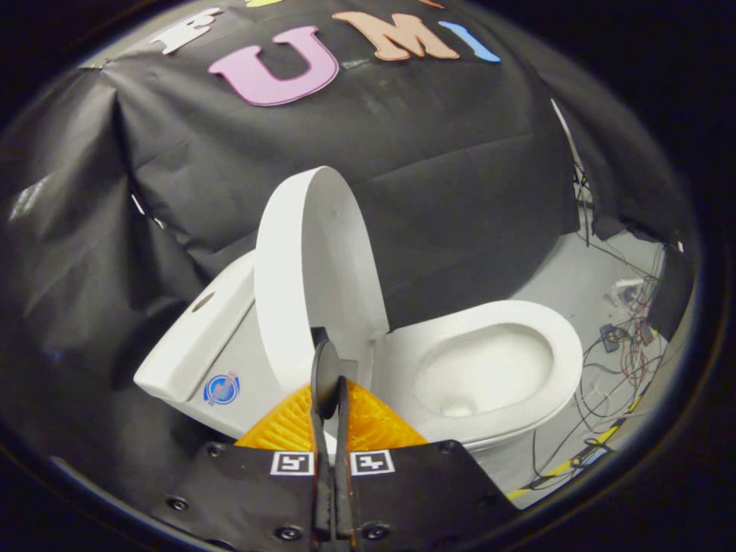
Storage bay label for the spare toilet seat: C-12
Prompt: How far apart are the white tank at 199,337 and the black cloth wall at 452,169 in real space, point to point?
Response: 68 cm

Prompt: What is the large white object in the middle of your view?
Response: A toilet

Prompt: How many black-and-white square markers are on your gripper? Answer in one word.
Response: Two

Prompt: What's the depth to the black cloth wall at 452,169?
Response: 59 cm

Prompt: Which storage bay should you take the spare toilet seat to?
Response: Bay C-12

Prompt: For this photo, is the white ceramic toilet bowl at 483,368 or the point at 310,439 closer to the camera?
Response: the point at 310,439

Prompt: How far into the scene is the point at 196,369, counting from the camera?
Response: 18 cm

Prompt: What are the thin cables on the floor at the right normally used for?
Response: Carrying power or signals

